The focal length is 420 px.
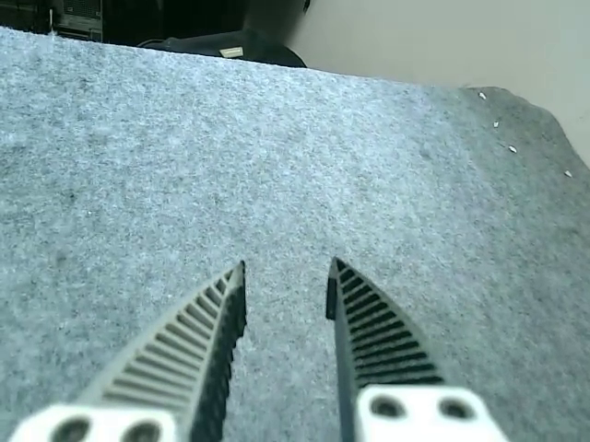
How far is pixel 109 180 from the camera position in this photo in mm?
230

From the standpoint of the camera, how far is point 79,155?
0.232 meters

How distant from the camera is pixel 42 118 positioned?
0.782ft

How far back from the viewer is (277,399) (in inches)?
7.67
